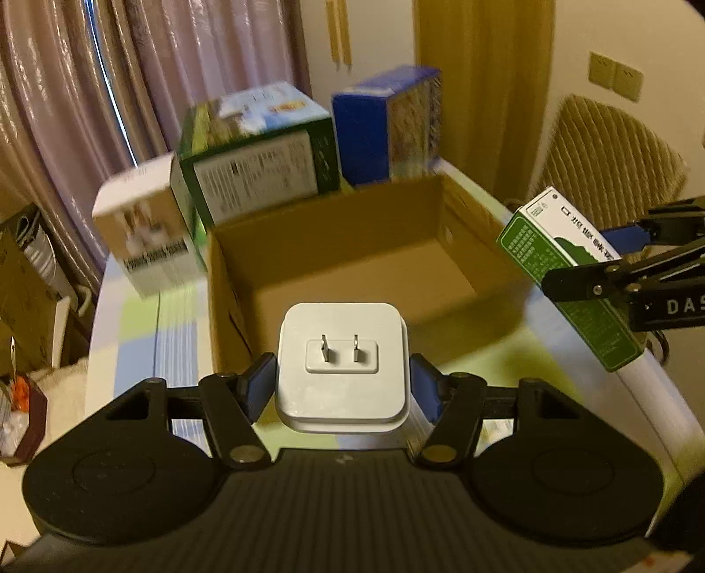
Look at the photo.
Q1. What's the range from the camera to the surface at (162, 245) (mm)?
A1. The depth is 442 mm.

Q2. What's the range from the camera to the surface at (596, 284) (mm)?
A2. The depth is 127 mm.

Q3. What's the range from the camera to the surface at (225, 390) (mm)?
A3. The depth is 91 mm.

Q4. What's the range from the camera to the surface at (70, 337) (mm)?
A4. The depth is 959 mm.

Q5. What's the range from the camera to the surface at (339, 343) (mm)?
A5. The depth is 141 mm.

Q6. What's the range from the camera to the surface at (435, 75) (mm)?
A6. The depth is 541 mm.

